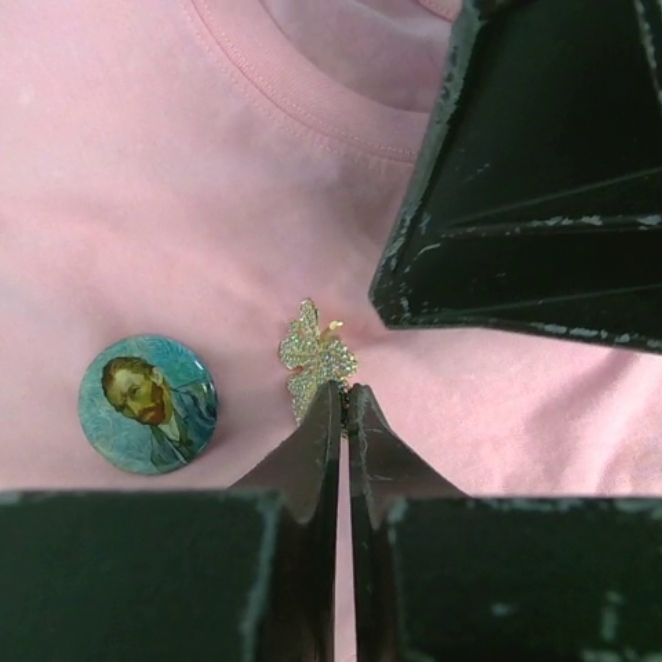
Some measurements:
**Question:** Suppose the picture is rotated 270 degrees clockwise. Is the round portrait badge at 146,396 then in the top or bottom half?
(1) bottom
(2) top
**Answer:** (1)

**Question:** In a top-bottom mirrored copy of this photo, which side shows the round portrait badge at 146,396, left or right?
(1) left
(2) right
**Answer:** (1)

